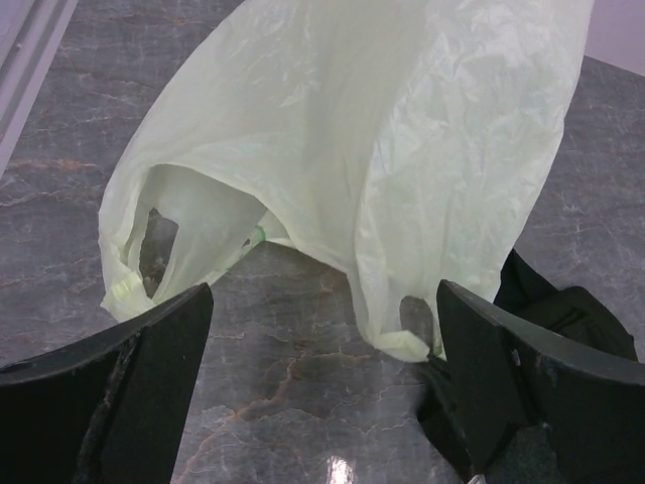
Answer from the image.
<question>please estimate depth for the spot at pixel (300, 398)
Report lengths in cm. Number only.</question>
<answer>35.2</answer>
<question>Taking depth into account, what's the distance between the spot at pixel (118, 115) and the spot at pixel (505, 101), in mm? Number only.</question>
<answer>354</answer>
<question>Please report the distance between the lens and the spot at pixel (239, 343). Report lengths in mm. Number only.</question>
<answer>353</answer>
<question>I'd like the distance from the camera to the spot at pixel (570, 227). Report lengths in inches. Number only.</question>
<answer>20.1</answer>
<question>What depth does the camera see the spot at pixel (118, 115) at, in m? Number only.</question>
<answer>0.391</answer>
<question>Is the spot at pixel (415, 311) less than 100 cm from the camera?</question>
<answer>yep</answer>
